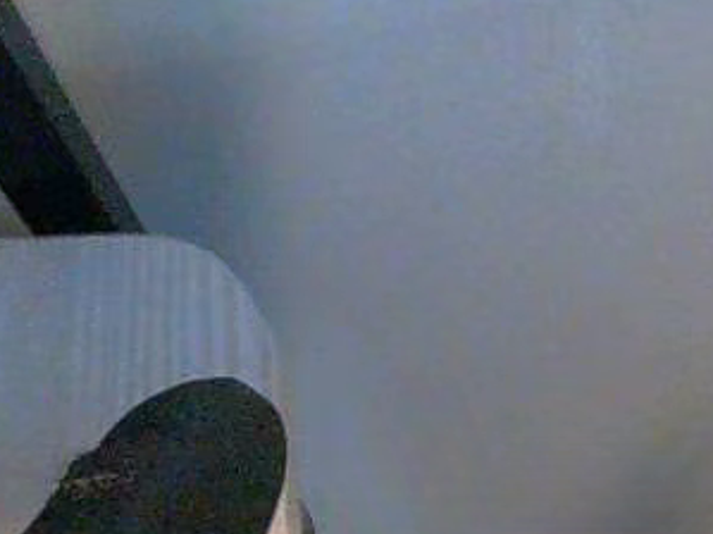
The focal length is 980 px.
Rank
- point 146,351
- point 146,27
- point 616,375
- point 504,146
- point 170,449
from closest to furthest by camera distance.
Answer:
1. point 170,449
2. point 146,351
3. point 146,27
4. point 504,146
5. point 616,375

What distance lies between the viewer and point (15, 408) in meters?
0.213

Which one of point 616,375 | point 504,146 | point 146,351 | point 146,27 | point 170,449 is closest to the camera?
point 170,449

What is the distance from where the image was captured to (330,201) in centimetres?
35.2

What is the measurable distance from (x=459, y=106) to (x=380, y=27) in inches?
1.65

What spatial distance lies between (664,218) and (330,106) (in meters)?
0.150

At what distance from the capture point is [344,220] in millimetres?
360

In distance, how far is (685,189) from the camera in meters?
0.375

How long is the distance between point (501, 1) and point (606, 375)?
0.220 metres

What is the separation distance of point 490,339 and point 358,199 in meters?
0.108

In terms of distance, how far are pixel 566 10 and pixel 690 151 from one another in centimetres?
8.7

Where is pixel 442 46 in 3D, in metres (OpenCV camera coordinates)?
(0.028, -0.069, 0.313)

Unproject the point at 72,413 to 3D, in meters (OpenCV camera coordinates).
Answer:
(-0.058, 0.031, 0.210)

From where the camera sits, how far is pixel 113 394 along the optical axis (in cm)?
21.2

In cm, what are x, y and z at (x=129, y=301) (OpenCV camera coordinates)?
(-5.0, 0.8, 22.9)

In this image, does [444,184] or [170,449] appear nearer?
[170,449]

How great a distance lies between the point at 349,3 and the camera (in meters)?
0.296

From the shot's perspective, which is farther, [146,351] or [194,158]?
[194,158]

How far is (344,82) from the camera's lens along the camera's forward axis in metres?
0.316

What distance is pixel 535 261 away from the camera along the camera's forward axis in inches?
15.44

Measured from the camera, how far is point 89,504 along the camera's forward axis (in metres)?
0.077

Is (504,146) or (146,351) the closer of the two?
(146,351)

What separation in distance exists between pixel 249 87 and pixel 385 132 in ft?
0.161
